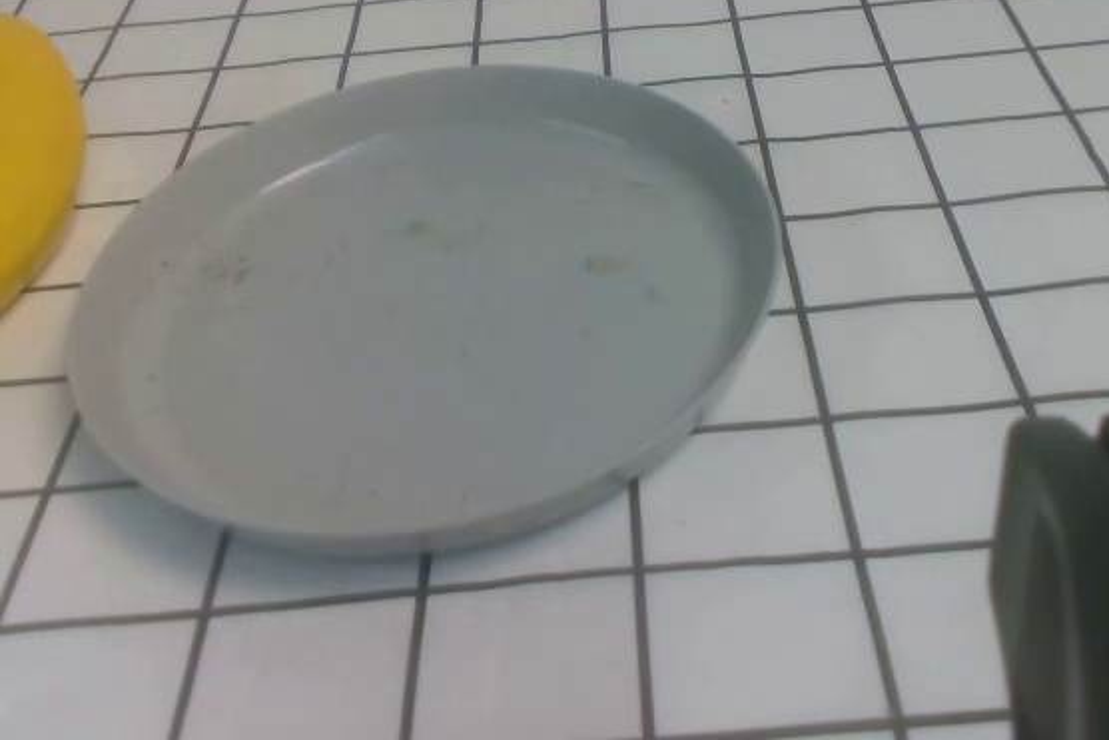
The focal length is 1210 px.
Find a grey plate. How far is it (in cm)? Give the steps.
Pixel: (429, 302)
Opposite edges: (68, 367), (778, 258)
Apparent span = √((778 - 68)² + (367 - 258)²) = 718 px
True span ≈ 18.4 cm
Distance = focal length × true span / apparent span = 1210 × 18.4 / 718 = 31.0 cm
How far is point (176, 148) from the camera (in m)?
0.411
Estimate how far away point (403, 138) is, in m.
0.392
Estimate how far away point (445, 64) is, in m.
0.438
